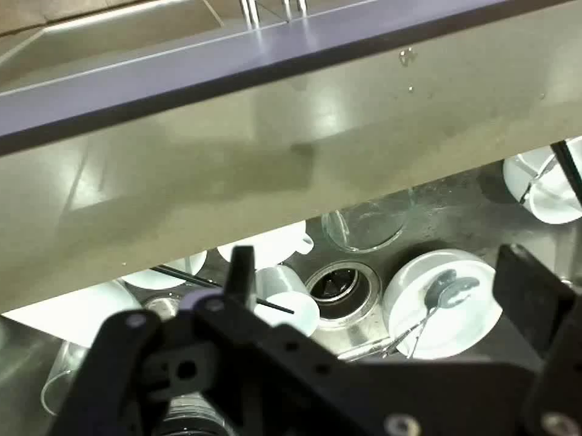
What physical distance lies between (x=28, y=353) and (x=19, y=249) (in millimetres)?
360

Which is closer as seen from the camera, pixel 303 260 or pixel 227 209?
pixel 227 209

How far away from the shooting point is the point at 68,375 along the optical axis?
46.4cm

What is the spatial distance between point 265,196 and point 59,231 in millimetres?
110

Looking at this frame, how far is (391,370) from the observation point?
0.09 meters

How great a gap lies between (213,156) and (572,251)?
2.114 ft

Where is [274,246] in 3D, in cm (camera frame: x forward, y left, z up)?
(51.0, 1.9, -3.3)

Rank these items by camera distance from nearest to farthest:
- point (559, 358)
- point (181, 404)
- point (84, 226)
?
point (559, 358) < point (84, 226) < point (181, 404)

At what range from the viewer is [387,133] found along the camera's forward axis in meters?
0.25

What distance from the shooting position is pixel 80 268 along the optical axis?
249mm

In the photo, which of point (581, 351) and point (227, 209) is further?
point (227, 209)

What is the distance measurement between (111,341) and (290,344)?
41 millimetres

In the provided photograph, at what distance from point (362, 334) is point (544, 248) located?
0.30 metres

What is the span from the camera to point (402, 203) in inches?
21.84

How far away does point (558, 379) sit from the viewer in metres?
0.08

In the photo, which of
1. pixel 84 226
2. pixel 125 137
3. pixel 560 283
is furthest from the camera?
pixel 84 226

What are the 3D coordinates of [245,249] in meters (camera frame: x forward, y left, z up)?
(0.152, 0.015, -0.011)

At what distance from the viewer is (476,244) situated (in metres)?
0.62

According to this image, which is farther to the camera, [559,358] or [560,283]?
[560,283]

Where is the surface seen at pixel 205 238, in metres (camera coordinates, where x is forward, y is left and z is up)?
(0.258, 0.050, -0.012)

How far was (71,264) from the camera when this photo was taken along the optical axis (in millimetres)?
247

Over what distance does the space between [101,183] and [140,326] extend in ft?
0.46

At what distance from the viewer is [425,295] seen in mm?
587
